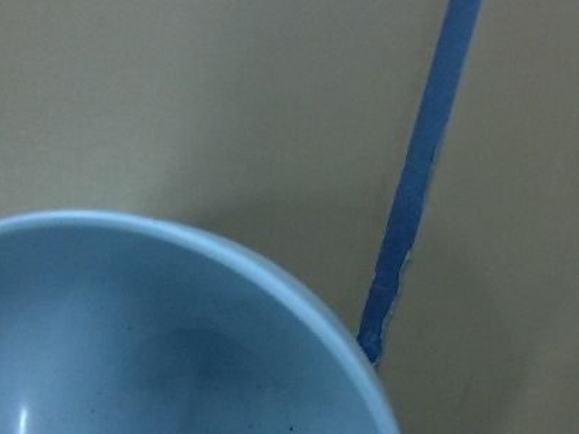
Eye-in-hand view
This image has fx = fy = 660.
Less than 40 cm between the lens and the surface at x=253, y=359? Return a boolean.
True

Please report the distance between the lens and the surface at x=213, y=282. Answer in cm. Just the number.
18.7

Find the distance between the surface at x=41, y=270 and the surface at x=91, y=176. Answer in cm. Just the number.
5.8

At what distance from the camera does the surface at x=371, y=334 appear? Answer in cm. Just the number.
21.0

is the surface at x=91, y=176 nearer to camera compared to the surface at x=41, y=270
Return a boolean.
False

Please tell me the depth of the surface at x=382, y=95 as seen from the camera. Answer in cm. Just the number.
21.0

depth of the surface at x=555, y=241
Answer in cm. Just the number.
20.4

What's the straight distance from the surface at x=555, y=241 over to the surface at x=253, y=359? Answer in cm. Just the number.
10.2

